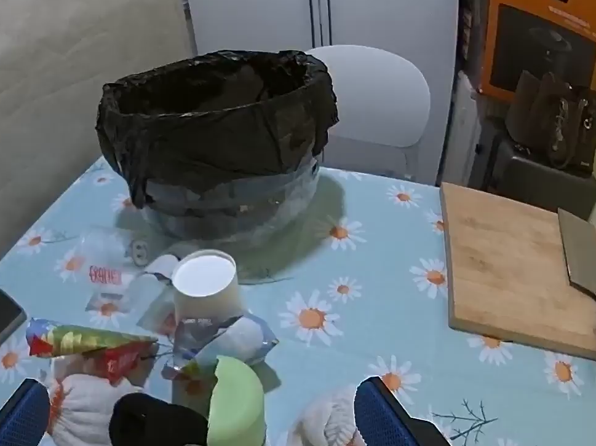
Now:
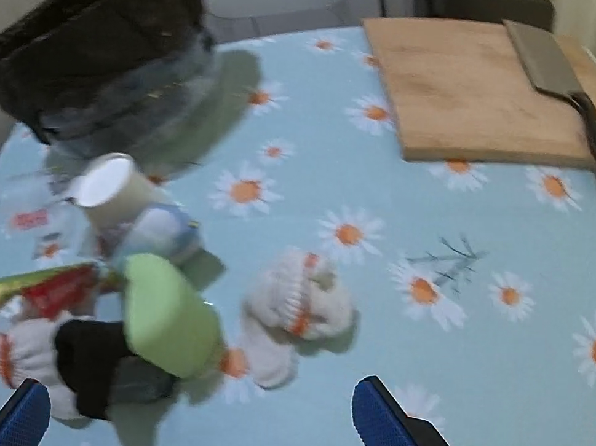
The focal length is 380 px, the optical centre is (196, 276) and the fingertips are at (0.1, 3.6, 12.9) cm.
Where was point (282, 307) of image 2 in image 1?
[333, 434]
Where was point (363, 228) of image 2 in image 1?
[403, 379]
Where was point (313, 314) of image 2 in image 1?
[355, 445]
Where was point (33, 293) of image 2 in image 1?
[107, 355]
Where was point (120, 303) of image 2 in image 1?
[177, 387]
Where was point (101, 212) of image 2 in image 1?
[195, 303]
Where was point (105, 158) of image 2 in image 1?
[203, 249]
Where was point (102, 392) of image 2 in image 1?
out of view
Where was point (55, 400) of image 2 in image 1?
out of view
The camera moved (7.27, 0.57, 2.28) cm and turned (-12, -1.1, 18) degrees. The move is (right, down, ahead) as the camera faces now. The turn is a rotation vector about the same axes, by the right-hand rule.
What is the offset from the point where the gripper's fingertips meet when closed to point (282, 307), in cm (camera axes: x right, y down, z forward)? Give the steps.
In image 1: (333, 434)
Lens distortion: too large to triangulate
Estimated depth ≈ 23.4 cm
Right of the camera = (x − centre x) × depth ÷ focal length = (282 − 196) × 23.4 ÷ 380 = 5.3 cm
Down from the camera = (y − centre y) × depth ÷ focal length = (307 − 276) × 23.4 ÷ 380 = 1.9 cm
From the fingertips = (right, down, depth) − fingertips = (5.3, 1.9, 23.4) − (0.1, 3.6, 12.9) = (5.2, -1.7, 10.5) cm
Would the fingertips close on that exact spot? no
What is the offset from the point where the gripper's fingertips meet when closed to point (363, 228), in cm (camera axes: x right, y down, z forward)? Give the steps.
In image 1: (403, 379)
Lens distortion: too large to triangulate
Estimated depth ≈ 27.9 cm
Right of the camera ≈ 13.2 cm
Down from the camera ≈ -3.8 cm
From the fingertips = (right, down, depth) − fingertips = (13.2, -3.8, 27.9) − (0.1, 3.6, 12.9) = (13.1, -7.4, 15.0) cm
Would the fingertips close on that exact spot? no
